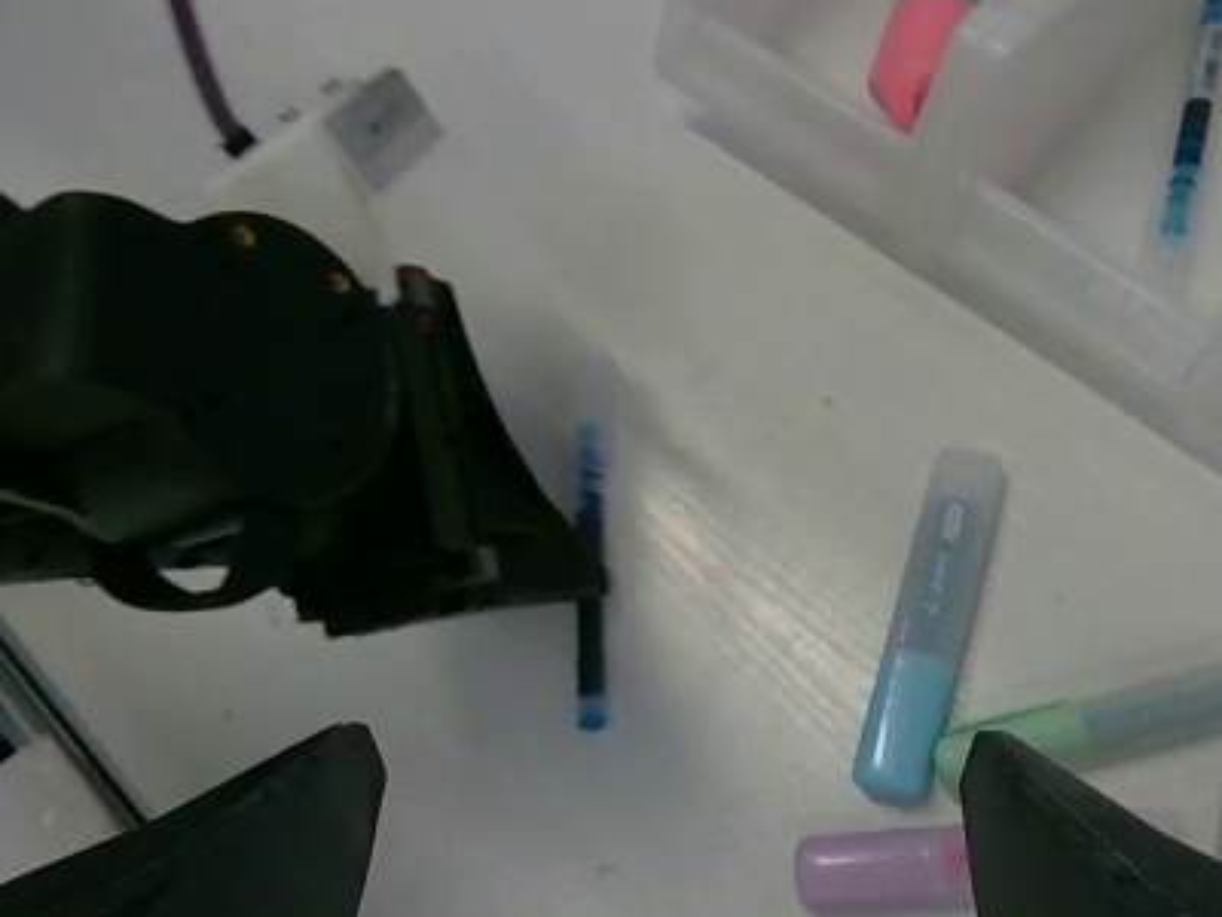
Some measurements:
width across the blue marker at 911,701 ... 0.024 m
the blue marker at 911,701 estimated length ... 0.119 m
